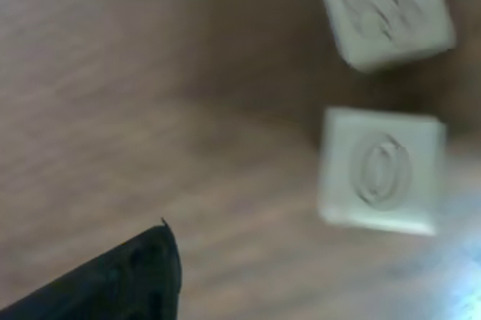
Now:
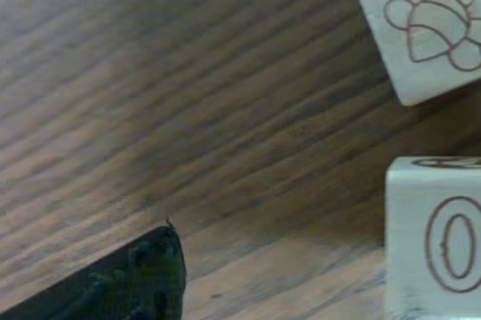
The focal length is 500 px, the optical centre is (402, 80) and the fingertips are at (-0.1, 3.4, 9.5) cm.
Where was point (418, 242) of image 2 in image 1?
[347, 166]
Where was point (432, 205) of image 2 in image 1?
[361, 140]
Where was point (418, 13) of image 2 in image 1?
out of view
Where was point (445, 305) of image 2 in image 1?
[362, 212]
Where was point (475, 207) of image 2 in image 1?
[393, 144]
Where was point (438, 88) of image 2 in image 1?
[378, 56]
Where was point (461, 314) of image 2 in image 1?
[376, 222]
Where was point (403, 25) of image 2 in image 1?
[354, 4]
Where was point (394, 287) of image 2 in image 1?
[326, 197]
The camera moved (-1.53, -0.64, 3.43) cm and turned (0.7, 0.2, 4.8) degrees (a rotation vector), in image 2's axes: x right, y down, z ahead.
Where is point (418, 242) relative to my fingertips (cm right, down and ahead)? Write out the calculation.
Match in image 1: (347, 166)
Lens distortion: small
With the camera's turn undone = (347, 166) rotated by (-0.7, -0.2, -4.8) degrees = (353, 177)
Disparity in x = 353 − 418 = -65 px
Pixels from centre = 353 − 402 = -49 px
Depth = (focal length × move right − pixels from centre × move ahead) / disparity = (500 × (-1.53) − (-49) × 3.43) / (-65) = (-765 − (-168.07)) / (-65) = -596.93 / (-65) = 9.2 cm
Right of the camera = (x − centre x) × depth / focal length = (418 − 402) × 9.2 / 500 = 0.3 cm
Down from the camera = (y − centre y) × depth / focal length = (242 − 80) × 9.2 / 500 = 3.0 cm
From the fingertips = (right, down, depth) − fingertips = (0.3, 3.0, 9.2) − (-0.1, 3.4, 9.5) = (0.4, -0.4, -0.3) cm
If I closed now, would that point be between the fingertips? yes
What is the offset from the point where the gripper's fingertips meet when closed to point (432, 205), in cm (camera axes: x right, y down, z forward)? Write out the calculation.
Match in image 1: (361, 140)
Lens distortion: small
With the camera's turn undone = (361, 140) rotated by (-0.7, -0.2, -4.8) degrees = (365, 150)
Disparity in x = 365 − 432 = -67 px
Pixels from centre = 365 − 402 = -37 px
Depth = (focal length × move right − pixels from centre × move ahead) / disparity = (500 × (-1.53) − (-37) × 3.43) / (-67) = (-765 − (-126.91)) / (-67) = -638.09 / (-67) = 9.5 cm
Right of the camera = (x − centre x) × depth / focal length = (432 − 402) × 9.5 / 500 = 0.6 cm
Down from the camera = (y − centre y) × depth / focal length = (205 − 80) × 9.5 / 500 = 2.4 cm
From the fingertips = (right, down, depth) − fingertips = (0.6, 2.4, 9.5) − (-0.1, 3.4, 9.5) = (0.7, -1.0, 0.0) cm
If I closed now, would that point be between the fingertips? yes
